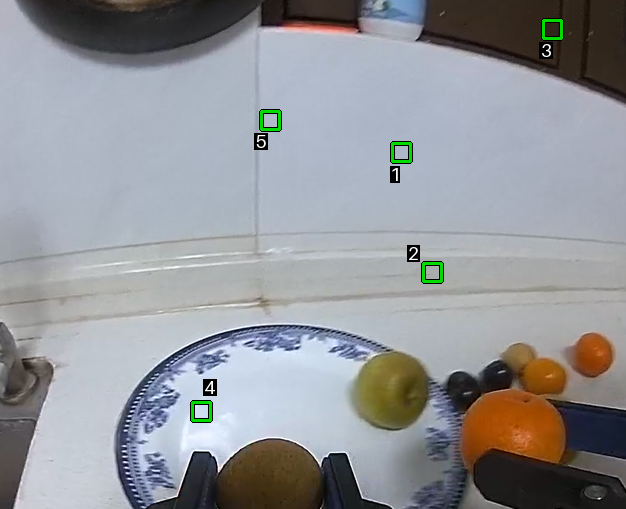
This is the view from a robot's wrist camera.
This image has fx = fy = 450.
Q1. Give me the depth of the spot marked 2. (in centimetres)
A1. 45.3 cm

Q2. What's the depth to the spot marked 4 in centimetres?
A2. 27.7 cm

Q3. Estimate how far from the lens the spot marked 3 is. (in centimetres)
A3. 45.5 cm

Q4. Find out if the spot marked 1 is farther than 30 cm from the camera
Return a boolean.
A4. true

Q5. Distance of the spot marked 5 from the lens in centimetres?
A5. 37.0 cm

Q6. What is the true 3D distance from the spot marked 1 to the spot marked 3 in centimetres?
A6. 29.4 cm

